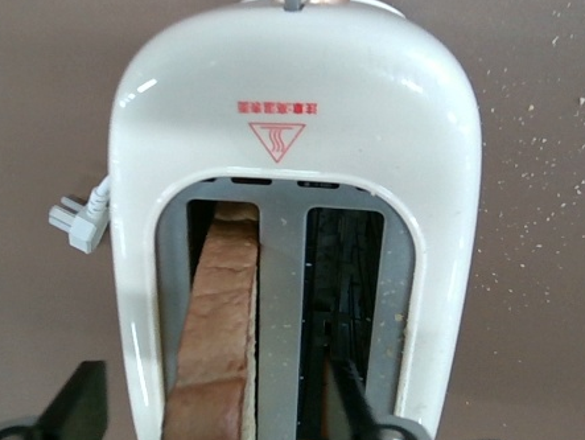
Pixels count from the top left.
Query: Point 219,330 and point 134,329: which of them is farther from the lens?
Result: Farther: point 134,329
Query: Point 489,356 is how far from the camera?
Result: About 37.9cm.
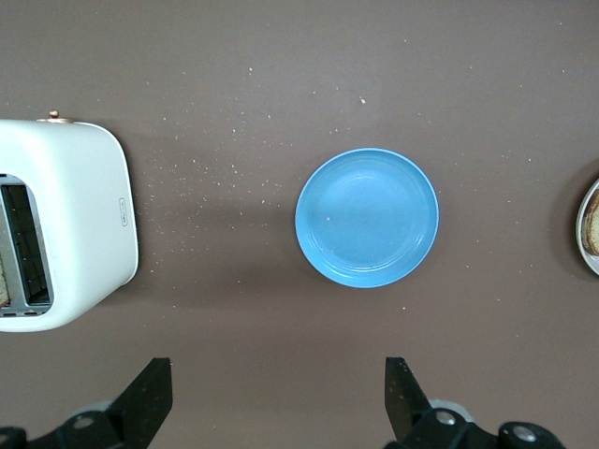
Query: Point 503,161 is how far from the camera?
Result: About 50.7cm.
